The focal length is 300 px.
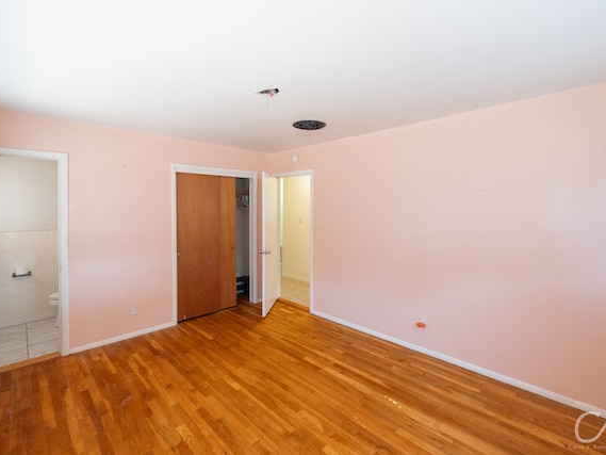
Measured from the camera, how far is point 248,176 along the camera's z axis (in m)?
4.50

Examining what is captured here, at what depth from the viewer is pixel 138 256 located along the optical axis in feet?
11.5

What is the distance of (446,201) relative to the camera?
2.84 m

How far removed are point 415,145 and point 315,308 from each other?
2.49 meters

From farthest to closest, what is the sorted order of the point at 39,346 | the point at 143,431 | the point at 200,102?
1. the point at 39,346
2. the point at 200,102
3. the point at 143,431

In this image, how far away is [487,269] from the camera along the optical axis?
261 centimetres

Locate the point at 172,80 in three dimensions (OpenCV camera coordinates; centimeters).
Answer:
(-88, -99, 202)

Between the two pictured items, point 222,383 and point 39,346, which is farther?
point 39,346

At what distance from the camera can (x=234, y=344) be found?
3.28 m

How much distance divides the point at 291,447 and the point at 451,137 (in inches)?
111

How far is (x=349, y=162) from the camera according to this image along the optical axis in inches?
144

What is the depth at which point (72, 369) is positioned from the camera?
2.80 metres

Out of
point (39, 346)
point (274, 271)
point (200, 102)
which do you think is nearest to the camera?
point (200, 102)

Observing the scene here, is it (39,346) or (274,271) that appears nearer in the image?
(39,346)

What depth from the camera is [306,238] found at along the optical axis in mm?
6054

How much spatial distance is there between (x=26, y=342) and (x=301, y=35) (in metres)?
4.19

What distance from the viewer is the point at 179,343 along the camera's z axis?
332 cm

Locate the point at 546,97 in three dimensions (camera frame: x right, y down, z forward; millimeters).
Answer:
(1869, -996, 2248)

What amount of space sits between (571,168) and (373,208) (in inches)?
68.7

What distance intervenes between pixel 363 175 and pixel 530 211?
66.0 inches

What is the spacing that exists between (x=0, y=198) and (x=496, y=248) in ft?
17.7

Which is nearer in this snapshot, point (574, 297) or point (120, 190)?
point (574, 297)

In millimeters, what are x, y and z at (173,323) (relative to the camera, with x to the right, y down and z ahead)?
(-1649, 1217, 3809)
